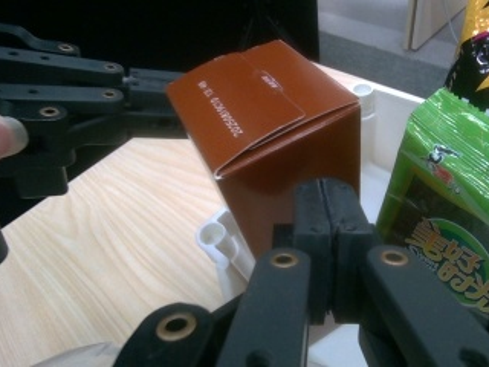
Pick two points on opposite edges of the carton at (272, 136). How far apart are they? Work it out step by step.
Real size ≈ 4.0 cm
Edge pixels: (211, 170), (352, 94)
Size in pixels = sqrt((352 - 211)^2 + (170 - 94)^2) = 160 px
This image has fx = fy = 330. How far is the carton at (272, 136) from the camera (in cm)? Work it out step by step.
Depth = focal length * real size / size in pixels = 330 * 4.0 / 160 = 8.2 cm
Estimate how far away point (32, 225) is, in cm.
34.5
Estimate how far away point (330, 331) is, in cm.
23.5
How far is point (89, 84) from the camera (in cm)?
14.3
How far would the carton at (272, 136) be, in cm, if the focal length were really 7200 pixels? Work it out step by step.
Depth = focal length * real size / size in pixels = 7200 * 4.0 / 160 = 180.0 cm
